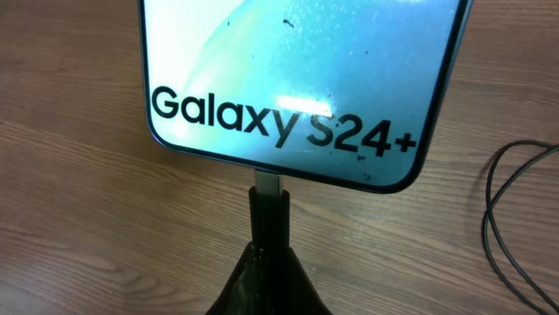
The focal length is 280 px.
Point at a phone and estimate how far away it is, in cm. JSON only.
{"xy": [295, 84], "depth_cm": 6.3}
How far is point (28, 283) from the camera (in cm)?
44.2
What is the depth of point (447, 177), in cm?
36.2
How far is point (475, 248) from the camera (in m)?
0.340
